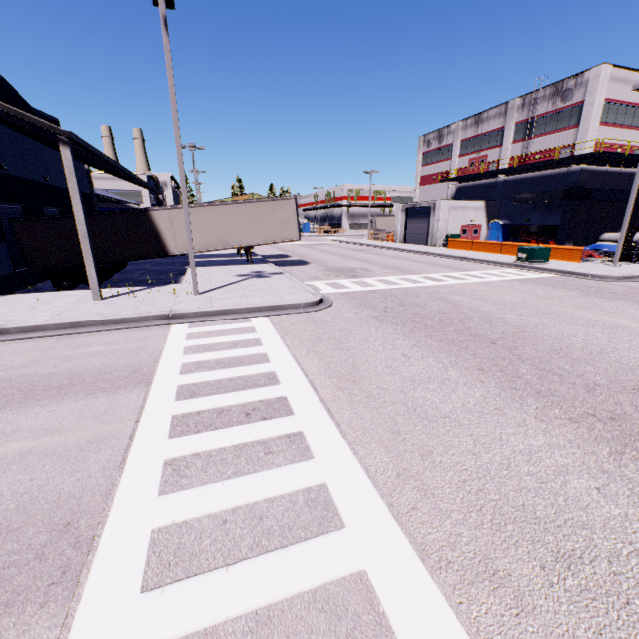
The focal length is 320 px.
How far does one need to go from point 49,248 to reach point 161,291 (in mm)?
9498

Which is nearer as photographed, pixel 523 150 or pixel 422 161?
pixel 523 150

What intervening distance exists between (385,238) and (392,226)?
1330 cm

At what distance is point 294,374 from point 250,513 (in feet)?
10.6

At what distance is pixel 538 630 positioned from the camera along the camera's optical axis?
243 centimetres

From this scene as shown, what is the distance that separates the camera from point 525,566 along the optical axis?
2.88m

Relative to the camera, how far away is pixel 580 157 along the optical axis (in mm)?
25828

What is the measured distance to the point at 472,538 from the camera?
3.14 metres

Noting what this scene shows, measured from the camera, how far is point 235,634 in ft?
7.93

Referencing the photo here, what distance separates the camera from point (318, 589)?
2.71 metres

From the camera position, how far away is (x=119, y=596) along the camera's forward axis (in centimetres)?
266

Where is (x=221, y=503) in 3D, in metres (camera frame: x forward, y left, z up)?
(3.54, 1.09, -2.04)

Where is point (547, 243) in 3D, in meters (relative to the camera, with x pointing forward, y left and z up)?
(31.77, -22.68, 7.59)

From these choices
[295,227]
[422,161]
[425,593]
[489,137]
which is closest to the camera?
[425,593]

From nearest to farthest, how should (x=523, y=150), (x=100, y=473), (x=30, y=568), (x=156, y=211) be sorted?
(x=30, y=568)
(x=100, y=473)
(x=156, y=211)
(x=523, y=150)

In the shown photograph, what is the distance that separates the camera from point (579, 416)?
5.08 m

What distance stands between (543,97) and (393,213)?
159ft

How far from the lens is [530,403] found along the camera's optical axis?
17.9 ft

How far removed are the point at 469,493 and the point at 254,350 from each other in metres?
5.38

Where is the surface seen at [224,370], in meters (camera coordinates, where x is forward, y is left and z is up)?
(6.70, 2.00, -1.08)

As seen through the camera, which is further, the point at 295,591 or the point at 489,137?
the point at 489,137

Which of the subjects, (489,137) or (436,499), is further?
(489,137)

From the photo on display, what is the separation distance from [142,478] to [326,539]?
236 cm
